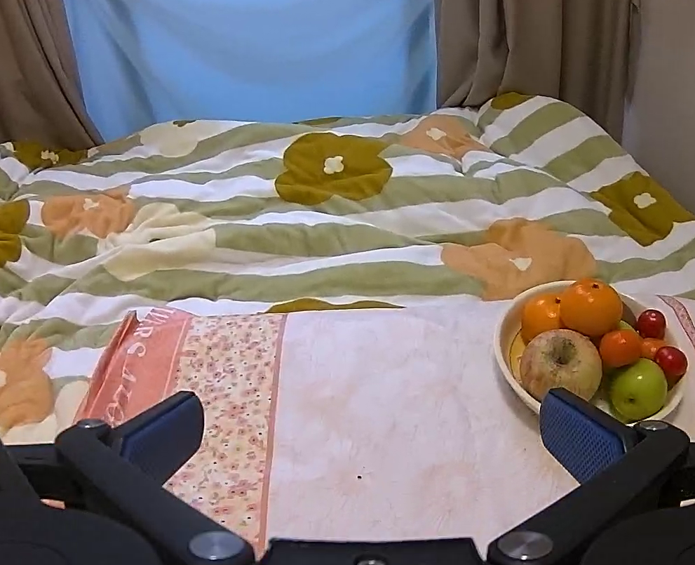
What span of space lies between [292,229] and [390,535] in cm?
71.2

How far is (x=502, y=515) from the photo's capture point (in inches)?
14.61

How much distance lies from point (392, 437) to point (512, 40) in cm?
117.1

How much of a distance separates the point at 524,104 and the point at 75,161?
130.0 centimetres

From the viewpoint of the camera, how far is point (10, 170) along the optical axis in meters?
1.17

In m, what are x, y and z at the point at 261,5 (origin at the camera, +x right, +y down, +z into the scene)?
(-0.267, -0.837, 1.417)

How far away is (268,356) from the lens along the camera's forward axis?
1.721 feet

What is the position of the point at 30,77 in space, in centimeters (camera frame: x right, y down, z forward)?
(-98.2, -62.2, 130.3)

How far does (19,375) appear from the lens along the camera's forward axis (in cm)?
76.5

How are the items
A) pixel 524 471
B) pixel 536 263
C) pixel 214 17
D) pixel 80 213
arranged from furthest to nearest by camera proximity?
pixel 214 17, pixel 80 213, pixel 536 263, pixel 524 471

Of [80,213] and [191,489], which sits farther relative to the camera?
[80,213]

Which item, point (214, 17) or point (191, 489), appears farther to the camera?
point (214, 17)

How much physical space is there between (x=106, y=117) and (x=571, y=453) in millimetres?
1773

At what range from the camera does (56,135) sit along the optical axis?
145.2 cm

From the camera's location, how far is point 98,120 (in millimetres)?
1542

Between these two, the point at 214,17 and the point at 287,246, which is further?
the point at 214,17

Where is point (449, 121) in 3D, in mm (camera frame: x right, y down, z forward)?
(275, -438, 1361)

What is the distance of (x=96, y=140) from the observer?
1.51 metres

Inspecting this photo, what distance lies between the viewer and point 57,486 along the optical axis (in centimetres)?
8.7

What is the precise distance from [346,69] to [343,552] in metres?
1.65

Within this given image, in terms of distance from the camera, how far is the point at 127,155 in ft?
4.45

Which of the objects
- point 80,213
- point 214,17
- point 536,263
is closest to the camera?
point 536,263

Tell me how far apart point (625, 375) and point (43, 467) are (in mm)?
445
